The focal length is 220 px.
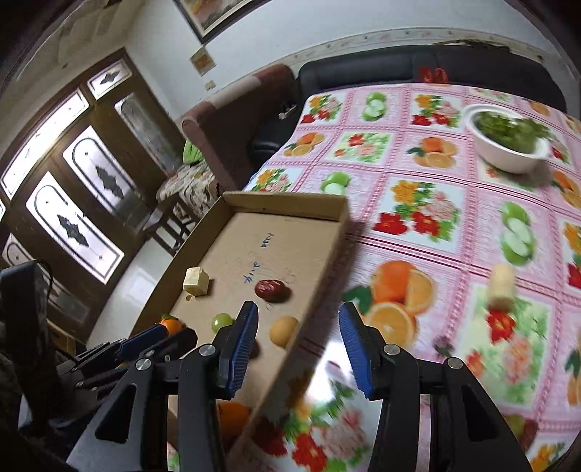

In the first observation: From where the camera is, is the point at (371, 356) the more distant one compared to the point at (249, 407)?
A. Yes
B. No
B. No
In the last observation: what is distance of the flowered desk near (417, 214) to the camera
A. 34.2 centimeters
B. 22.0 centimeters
B. 22.0 centimeters
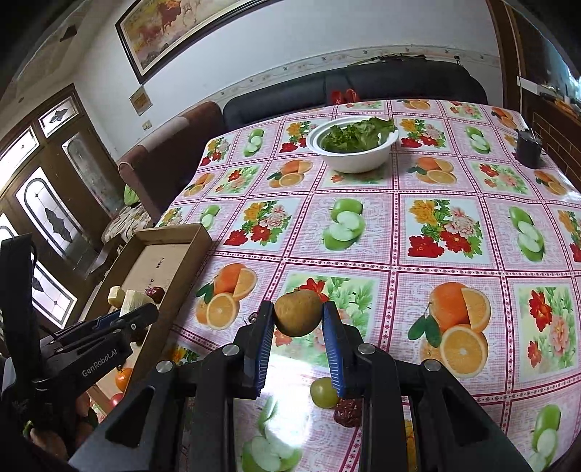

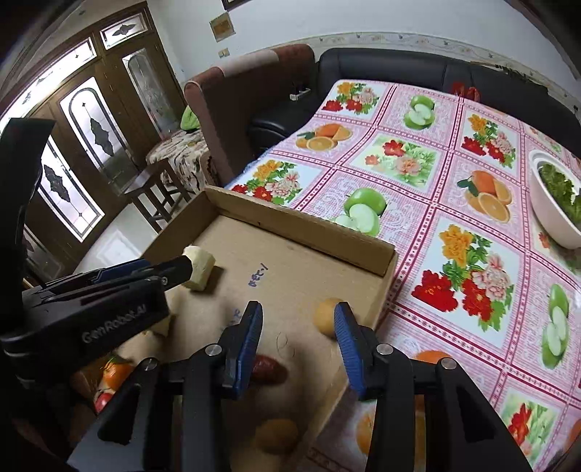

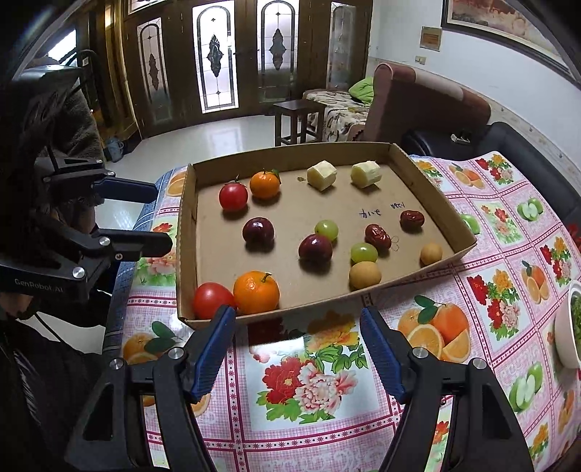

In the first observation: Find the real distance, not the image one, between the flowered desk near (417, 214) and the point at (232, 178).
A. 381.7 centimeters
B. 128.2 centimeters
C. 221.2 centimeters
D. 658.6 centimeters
B. 128.2 centimeters
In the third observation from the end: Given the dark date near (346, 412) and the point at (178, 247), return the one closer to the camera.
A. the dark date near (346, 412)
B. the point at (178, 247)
A. the dark date near (346, 412)
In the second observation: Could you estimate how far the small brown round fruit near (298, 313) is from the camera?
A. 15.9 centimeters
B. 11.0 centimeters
B. 11.0 centimeters
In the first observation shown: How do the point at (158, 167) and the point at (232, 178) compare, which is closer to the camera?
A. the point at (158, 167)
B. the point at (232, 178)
B. the point at (232, 178)
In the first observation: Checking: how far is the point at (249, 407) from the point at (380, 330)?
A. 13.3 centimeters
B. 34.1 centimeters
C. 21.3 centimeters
A. 13.3 centimeters
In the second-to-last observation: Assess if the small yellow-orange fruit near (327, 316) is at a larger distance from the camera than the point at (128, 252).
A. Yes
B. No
B. No
